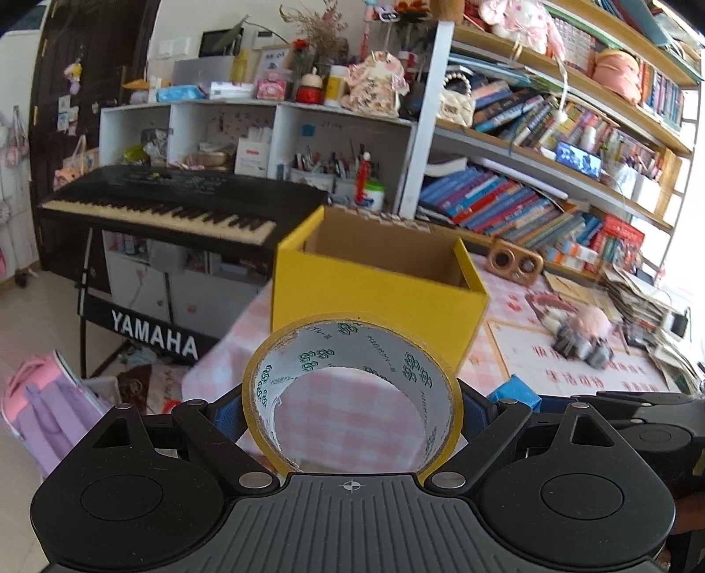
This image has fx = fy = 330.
### What's the distance to the Yamaha keyboard at column 159, row 212 from the camera position?
Depth: 0.682 m.

### Please tell me whether the open yellow cardboard box at column 379, row 287 or the yellow tape roll at column 353, row 353 is farther from the camera.
the open yellow cardboard box

### Which is more close to camera, pixel column 346, row 140 or the wooden speaker at column 516, row 265?
The wooden speaker at column 516, row 265 is nearer.

### Is pixel column 309, row 340 farther from the camera than pixel column 84, row 364? True or false?
False.

### Tell me: pixel column 336, row 220 or pixel column 485, row 150, which is nearer the camera?
It's pixel column 336, row 220.

